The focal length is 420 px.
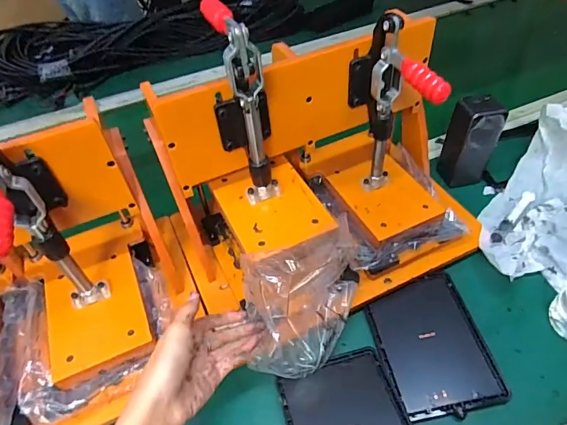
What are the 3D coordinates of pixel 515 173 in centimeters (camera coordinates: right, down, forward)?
(34.7, -5.9, 61.9)

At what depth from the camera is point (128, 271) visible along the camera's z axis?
502mm

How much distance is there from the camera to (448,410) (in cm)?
41.7

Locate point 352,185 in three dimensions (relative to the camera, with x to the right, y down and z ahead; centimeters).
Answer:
(9.5, -3.7, 57.1)

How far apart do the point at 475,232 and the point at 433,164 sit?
16.8cm

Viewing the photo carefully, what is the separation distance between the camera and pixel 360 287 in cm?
50.5

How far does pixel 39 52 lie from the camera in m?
0.99

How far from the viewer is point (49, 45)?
1014 millimetres

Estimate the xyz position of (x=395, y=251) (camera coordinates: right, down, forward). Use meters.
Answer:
(0.139, 0.048, 0.513)

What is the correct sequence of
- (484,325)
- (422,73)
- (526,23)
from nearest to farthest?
1. (422,73)
2. (484,325)
3. (526,23)

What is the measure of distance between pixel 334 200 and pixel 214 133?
20.7 centimetres

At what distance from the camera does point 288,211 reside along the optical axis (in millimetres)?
466

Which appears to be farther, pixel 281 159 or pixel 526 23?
pixel 526 23

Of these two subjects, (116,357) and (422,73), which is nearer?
(422,73)

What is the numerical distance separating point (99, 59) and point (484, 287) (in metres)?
0.90

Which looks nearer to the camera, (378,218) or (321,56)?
(321,56)

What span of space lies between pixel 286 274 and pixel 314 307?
0.329 ft

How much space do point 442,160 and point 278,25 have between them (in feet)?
1.92

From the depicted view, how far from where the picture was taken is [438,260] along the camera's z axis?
0.53m

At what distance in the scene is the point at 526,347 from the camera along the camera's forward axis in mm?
462

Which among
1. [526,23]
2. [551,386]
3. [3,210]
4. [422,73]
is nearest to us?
[3,210]

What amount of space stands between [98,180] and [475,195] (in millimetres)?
522

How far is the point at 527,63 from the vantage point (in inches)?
47.15
